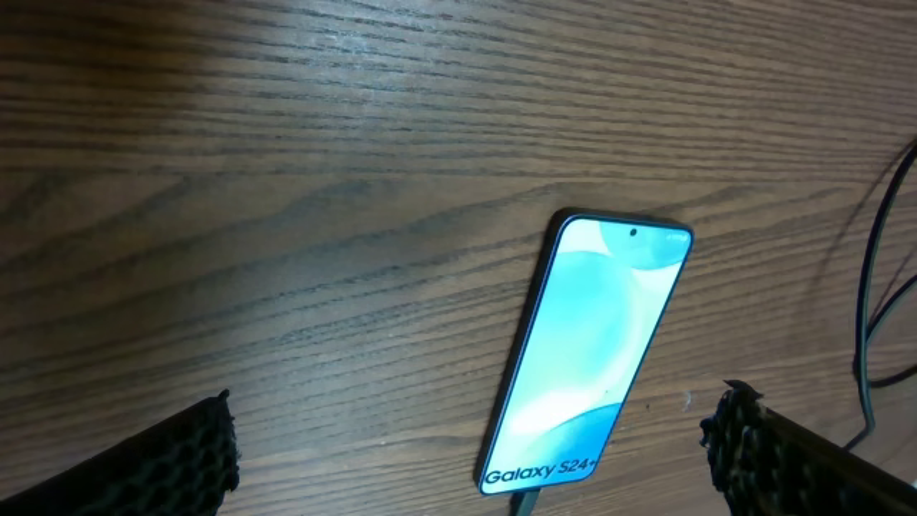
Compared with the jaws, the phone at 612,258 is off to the right.
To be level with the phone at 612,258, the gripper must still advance 112 millimeters.
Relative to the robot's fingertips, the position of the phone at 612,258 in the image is higher.
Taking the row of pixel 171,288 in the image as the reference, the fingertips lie below it.
